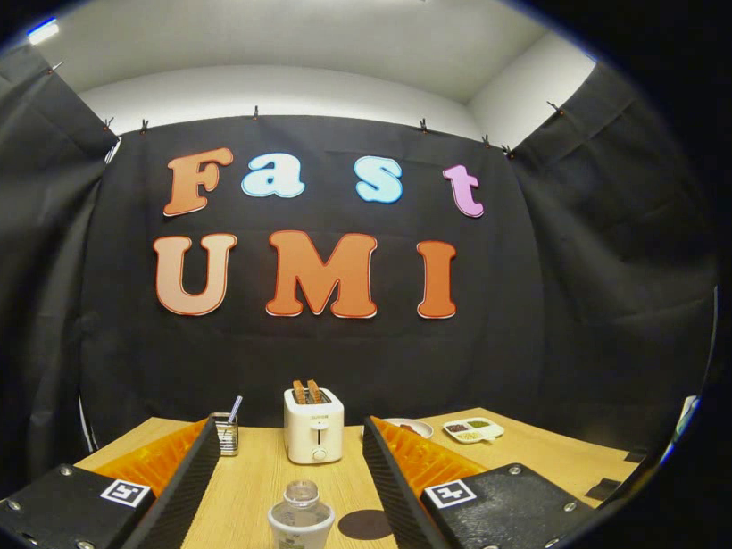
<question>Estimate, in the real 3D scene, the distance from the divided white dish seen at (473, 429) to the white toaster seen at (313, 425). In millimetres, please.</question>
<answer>459 mm</answer>
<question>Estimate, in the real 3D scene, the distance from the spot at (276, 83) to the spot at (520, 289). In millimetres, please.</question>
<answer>1867 mm</answer>
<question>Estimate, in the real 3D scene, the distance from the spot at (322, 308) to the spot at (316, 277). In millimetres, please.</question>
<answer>111 mm</answer>
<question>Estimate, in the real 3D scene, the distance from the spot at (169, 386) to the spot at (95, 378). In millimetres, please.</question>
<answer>278 mm</answer>
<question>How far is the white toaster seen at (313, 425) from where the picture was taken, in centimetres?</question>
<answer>52.0 cm</answer>
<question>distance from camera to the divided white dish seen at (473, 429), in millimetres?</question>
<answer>665 mm</answer>
